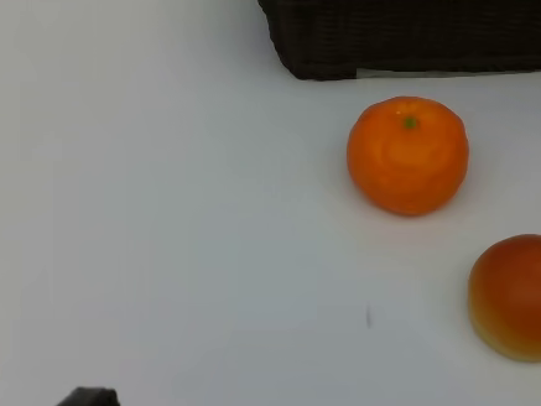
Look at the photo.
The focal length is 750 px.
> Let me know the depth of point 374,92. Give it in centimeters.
About 49.6 cm.
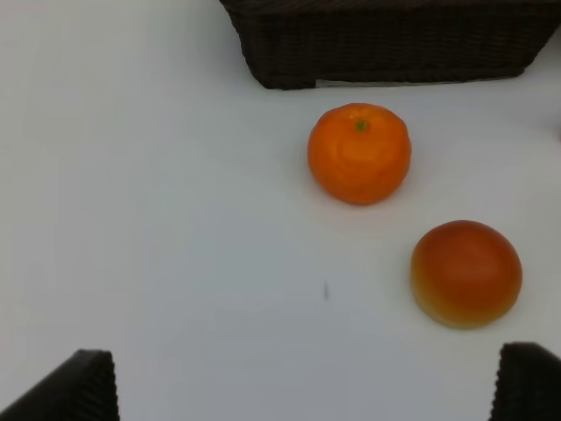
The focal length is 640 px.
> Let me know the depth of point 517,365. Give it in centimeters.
About 11.1 cm.
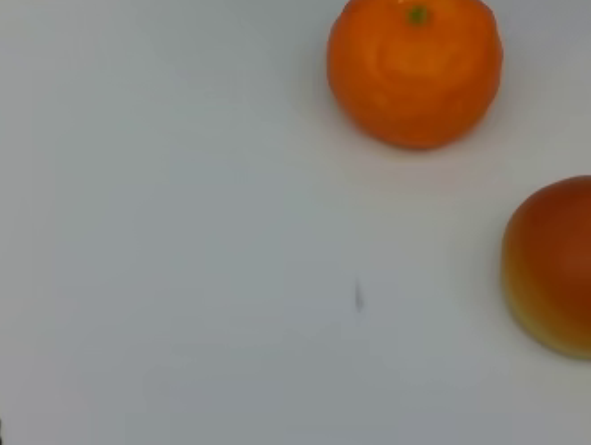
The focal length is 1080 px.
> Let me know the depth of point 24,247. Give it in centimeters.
About 42.3 cm.
